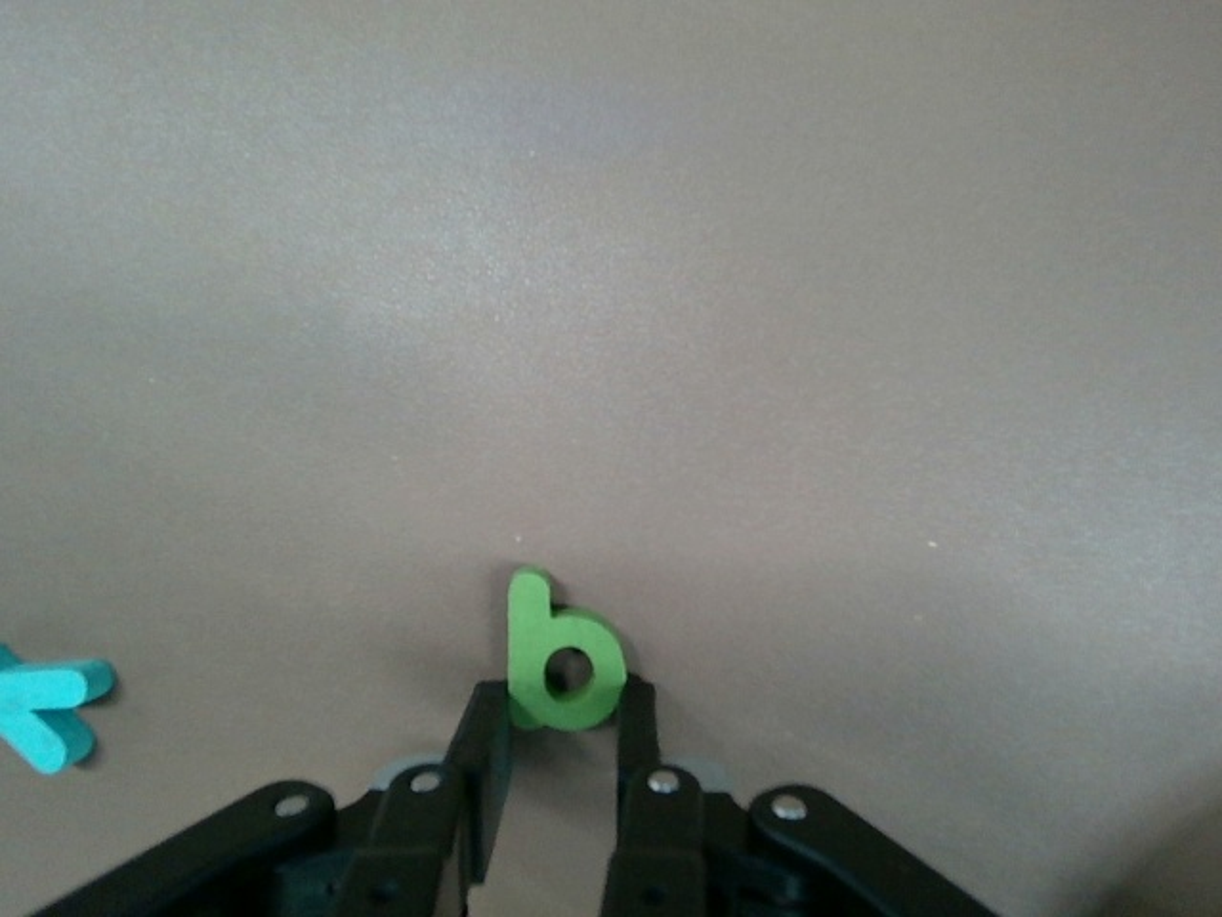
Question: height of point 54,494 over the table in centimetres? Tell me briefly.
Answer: Measured up from the table, point 54,494 is at 0.0cm.

